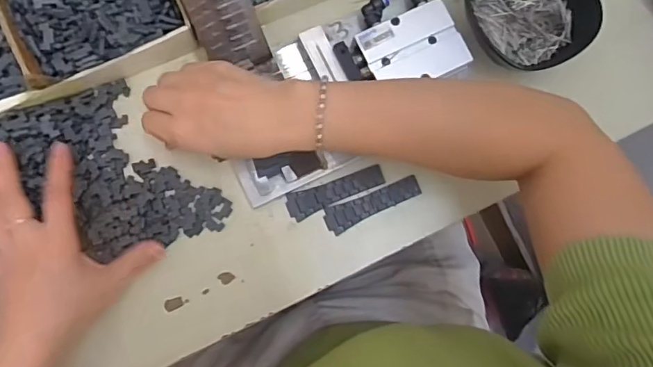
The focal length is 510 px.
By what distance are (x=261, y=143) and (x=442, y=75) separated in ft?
0.537

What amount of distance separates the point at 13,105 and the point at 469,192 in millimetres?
387

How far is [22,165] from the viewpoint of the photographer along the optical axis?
0.389m

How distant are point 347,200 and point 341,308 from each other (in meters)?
0.173

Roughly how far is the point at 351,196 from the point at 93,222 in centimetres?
20.8

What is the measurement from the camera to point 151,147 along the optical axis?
0.429 meters

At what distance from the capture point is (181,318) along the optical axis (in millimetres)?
411

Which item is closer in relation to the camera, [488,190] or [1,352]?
[1,352]

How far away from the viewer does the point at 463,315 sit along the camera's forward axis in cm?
56.4

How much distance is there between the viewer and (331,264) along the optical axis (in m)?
0.429

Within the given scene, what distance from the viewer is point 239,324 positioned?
415mm

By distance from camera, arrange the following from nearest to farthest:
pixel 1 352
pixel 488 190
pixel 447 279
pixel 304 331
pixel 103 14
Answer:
pixel 1 352 < pixel 103 14 < pixel 488 190 < pixel 304 331 < pixel 447 279

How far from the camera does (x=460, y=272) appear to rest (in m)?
0.615

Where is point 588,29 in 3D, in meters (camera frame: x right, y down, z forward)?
(0.217, -0.127, 0.422)

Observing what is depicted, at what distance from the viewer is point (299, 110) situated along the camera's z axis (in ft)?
1.150

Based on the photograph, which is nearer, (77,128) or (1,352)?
(1,352)

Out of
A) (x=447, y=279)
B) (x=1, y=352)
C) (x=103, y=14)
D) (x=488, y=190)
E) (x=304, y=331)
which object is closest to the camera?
(x=1, y=352)

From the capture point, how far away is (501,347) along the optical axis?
0.327 m

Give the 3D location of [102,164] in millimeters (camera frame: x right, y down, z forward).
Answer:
(-182, -15, 413)

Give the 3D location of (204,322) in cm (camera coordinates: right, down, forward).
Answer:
(-9.9, 11.2, 41.3)

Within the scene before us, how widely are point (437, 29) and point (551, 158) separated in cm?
15.9

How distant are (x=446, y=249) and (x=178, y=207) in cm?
33.9
